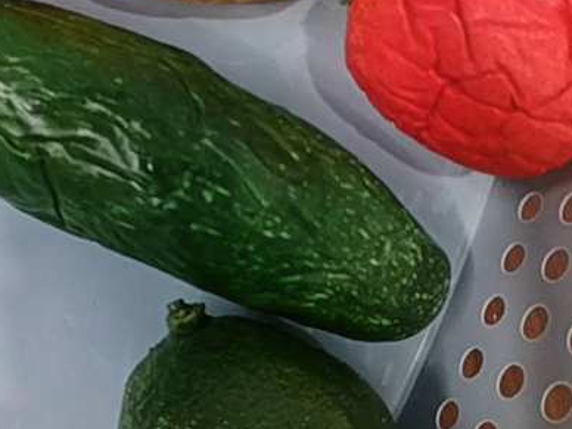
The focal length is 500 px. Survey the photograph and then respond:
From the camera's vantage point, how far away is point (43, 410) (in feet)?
0.364

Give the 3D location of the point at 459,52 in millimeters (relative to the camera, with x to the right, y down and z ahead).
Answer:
(32, -30, 85)

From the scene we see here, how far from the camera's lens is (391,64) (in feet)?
0.309

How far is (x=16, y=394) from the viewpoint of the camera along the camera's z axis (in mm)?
109

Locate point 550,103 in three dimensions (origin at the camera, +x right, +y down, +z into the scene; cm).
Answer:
(4.9, -2.1, 8.3)

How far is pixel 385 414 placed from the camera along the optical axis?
92mm

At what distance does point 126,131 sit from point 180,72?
17mm

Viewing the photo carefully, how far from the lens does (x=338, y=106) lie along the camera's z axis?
0.132 meters

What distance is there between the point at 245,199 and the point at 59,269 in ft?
0.188

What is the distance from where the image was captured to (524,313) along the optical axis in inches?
4.33

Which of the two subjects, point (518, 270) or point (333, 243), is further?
point (518, 270)

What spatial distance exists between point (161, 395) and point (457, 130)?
77 mm

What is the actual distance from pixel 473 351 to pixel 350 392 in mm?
49

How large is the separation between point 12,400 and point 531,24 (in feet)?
0.472

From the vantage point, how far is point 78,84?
0.080 meters

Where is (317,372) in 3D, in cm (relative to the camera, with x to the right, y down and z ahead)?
(0.6, 2.9, 8.8)

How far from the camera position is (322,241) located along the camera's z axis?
0.301 ft

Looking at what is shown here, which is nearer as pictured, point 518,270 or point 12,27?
point 12,27

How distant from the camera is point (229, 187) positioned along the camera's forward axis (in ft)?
0.281

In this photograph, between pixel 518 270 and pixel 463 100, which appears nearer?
pixel 463 100

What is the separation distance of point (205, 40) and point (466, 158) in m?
0.071
